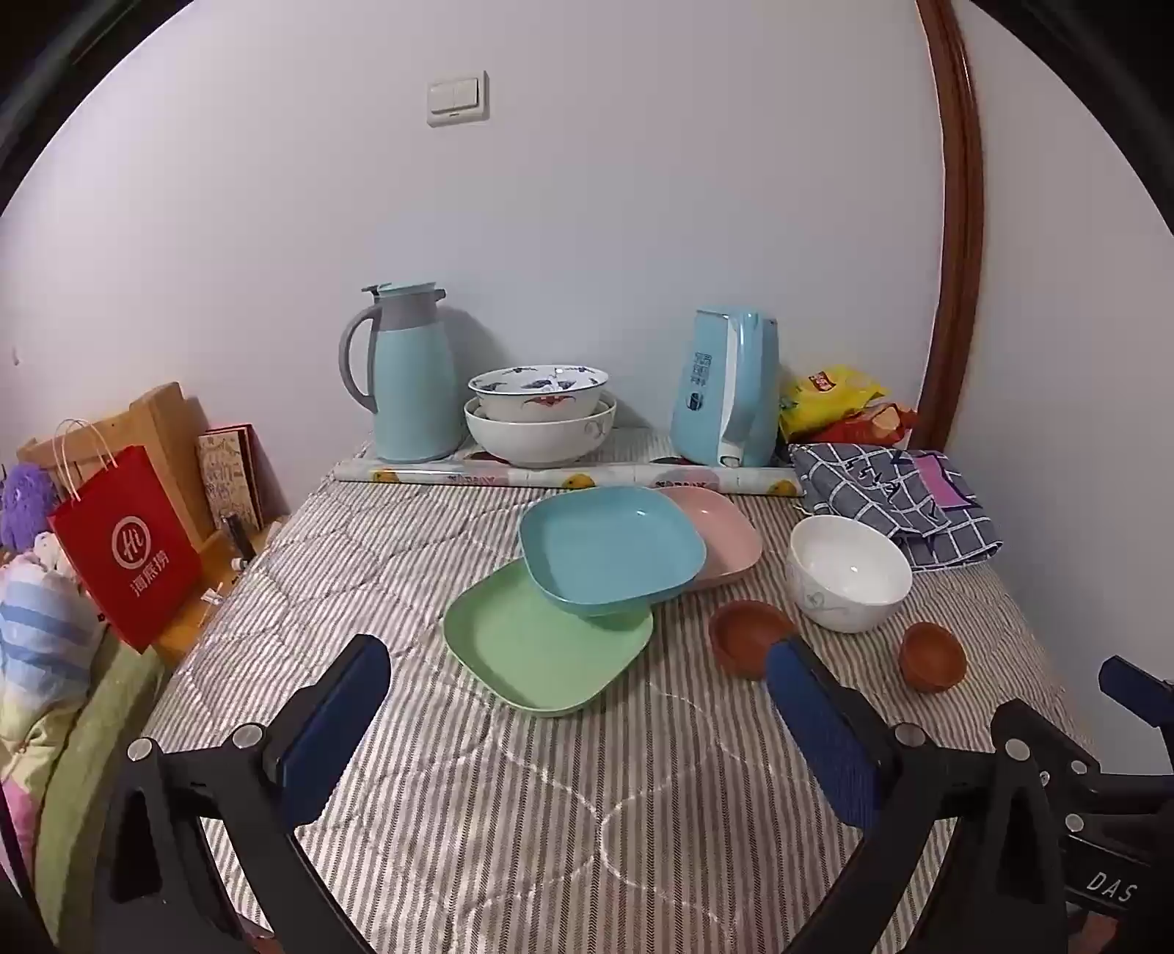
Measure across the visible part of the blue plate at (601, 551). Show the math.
Real size ≈ 14.2 cm
Edge pixels: (527, 565), (697, 532)
Apparent size = √((697 − 527)² + (565 − 532)²) = 173 px
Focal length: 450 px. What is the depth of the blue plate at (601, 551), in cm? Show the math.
Distance from the camera = focal length × real size / apparent size = 450 × 14.2 / 173 = 36.9 cm
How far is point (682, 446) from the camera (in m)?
0.58
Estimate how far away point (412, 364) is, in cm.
52.4
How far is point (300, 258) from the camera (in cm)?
53.8
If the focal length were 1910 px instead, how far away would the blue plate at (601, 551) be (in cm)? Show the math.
Distance from the camera = focal length × real size / apparent size = 1910 × 14.2 / 173 = 156.8 cm
